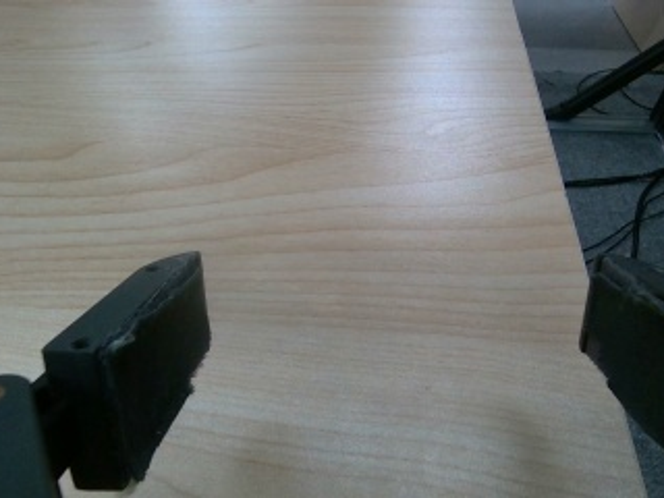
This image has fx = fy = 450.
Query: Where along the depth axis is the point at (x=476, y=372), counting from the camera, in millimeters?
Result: Around 125mm.
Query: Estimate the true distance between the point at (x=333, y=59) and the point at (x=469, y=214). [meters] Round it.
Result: I'd say 0.13m.
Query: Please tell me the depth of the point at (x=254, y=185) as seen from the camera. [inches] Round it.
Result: I'd estimate 7in.
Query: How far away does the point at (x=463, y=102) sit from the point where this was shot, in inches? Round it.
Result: Approximately 8in.
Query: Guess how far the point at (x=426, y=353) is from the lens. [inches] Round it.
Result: Roughly 5in.
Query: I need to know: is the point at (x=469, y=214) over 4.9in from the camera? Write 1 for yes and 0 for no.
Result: 1
